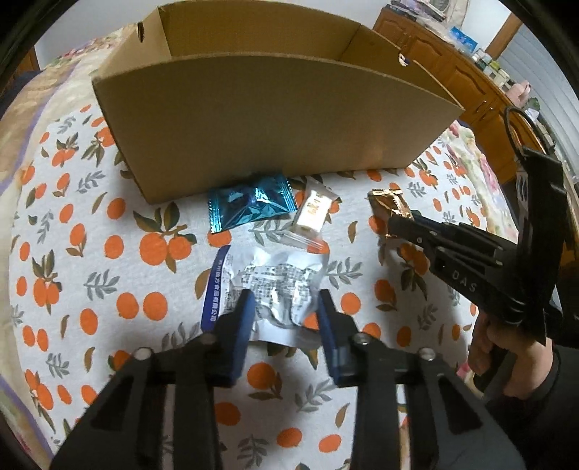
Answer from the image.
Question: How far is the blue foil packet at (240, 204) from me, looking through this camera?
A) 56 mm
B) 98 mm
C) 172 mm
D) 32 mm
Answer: C) 172 mm

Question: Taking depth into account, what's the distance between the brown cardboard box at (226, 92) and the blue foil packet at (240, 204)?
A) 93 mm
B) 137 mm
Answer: A) 93 mm

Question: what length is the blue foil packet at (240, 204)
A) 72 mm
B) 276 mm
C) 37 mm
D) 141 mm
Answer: A) 72 mm

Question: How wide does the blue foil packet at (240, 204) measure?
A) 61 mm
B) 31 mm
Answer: B) 31 mm

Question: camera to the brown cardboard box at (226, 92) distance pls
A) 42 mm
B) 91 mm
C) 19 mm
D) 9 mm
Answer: B) 91 mm

